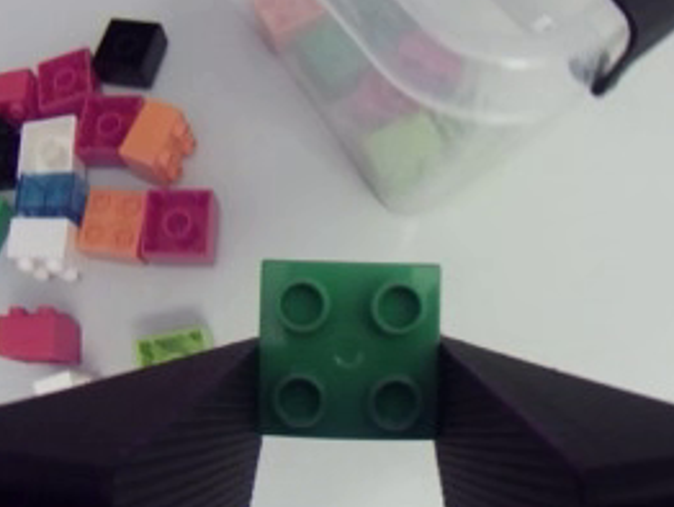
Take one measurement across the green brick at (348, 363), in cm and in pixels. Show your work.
True size ≈ 2.9 cm
Endpoints: (347, 439), (351, 264)
Size in the image = √((351 - 347)² + (439 - 264)²) = 175 px
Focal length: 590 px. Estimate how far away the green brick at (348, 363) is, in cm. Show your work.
Distance from the camera = focal length × true size / size in the image = 590 × 2.9 / 175 = 9.8 cm
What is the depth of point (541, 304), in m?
0.27
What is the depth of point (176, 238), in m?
0.25
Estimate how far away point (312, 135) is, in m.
0.30
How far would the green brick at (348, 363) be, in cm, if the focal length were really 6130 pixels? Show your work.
Distance from the camera = focal length × true size / size in the image = 6130 × 2.9 / 175 = 101.6 cm
